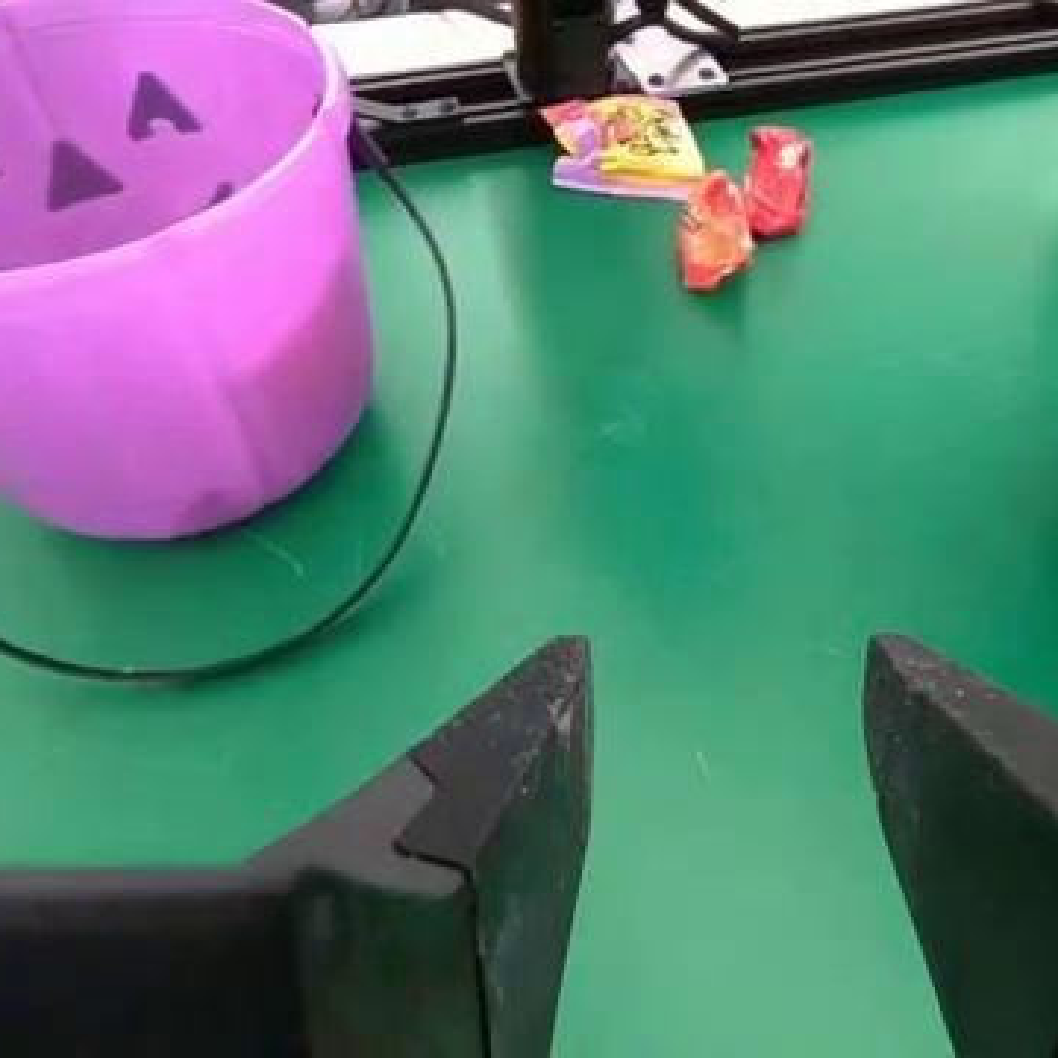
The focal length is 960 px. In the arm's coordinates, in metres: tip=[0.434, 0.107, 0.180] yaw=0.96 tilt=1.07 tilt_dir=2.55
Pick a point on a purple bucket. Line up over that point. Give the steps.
Purple bucket: pixel (72, 280)
Going straight down, the gripper lands at: (702, 1054)
Error right in the picture ≈ -0.153 m
Error up in the picture ≈ 0.142 m
Picture right, in the arm's axes = (cos(yaw), sin(yaw)) = (cos(0.96), sin(0.96)) = (0.574, 0.819)
Picture up, in the arm's axes = (-sin(yaw), cos(yaw)) = (-0.819, 0.574)
Move = error right × picture right + error up × picture up = -0.153 × (0.574, 0.819) + 0.142 × (-0.819, 0.574) = (-0.204, -0.044) m
Goal = tip + move = (0.434, 0.107) + (-0.204, -0.044) = (0.230, 0.063) m
Distance to move = √((-0.204)² + (-0.044)²) = 0.209 m
Lined up to begin with (within 0.02 m)? 0.209 ≥ 0.02, so no
